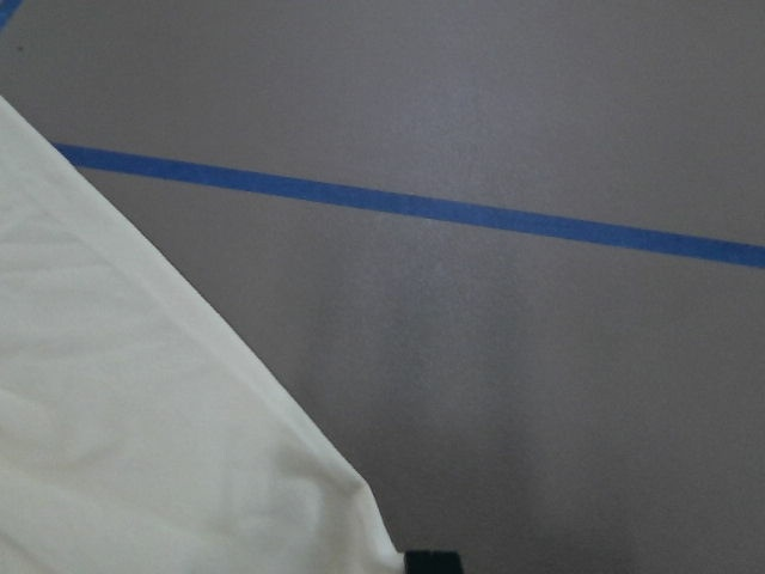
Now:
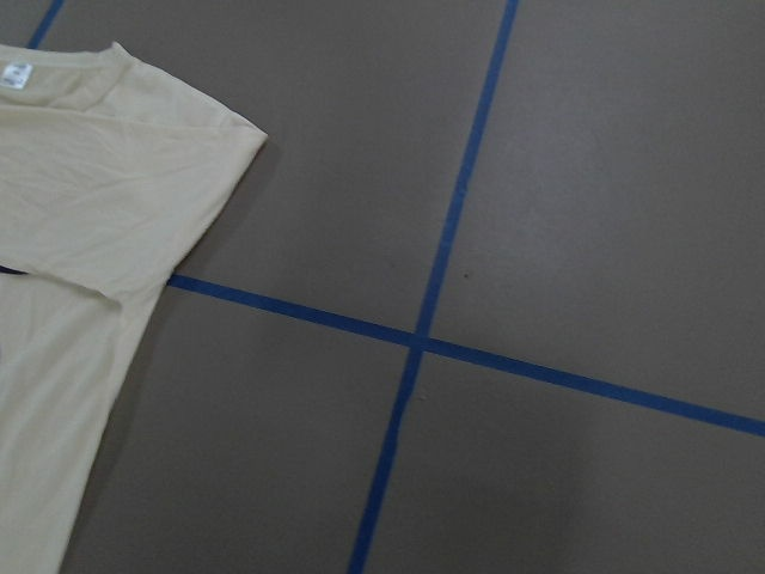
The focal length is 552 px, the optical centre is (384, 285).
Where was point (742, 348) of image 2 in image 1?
[421, 110]
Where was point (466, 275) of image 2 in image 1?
[21, 48]
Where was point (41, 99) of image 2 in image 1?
out of view
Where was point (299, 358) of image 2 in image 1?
out of view
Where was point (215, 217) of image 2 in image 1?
out of view
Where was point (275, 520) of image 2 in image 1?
out of view
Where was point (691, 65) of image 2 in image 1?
out of view
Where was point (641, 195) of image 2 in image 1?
out of view
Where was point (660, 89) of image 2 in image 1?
out of view
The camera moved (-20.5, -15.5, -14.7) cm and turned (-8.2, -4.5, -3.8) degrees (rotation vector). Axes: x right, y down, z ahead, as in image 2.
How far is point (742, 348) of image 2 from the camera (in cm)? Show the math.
Match in image 1: (421, 110)
Lens distortion: small
Corrected for the turn = (421, 110) rotated by (8.2, 4.5, 3.8) degrees = (483, 21)
Disparity in y = 21 − 348 = -327 px
Pixels from centre = 21 − 285 = -264 px
Depth = (focal length × move down − pixels from centre × move ahead) ÷ disparity = (552 × (-15.5) − (-264) × (-14.7)) ÷ (-327) = (-8556 − 3880.8) ÷ (-327) = -12436.8 ÷ (-327) = 38.0 cm
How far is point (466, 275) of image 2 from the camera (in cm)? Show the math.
Match in image 1: (21, 48)
Lens distortion: small
Corrected for the turn = (21, 48) rotated by (8.2, 4.5, 3.8) degrees = (75, -62)
Disparity in x = 75 − 466 = -391 px
Pixels from centre = 75 − 384 = -309 px
Depth = (focal length × move right − pixels from centre × move ahead) ÷ disparity = (552 × (-20.5) − (-309) × (-14.7)) ÷ (-391) = (-11316 − 4542.3) ÷ (-391) = -15858.3 ÷ (-391) = 40.6 cm
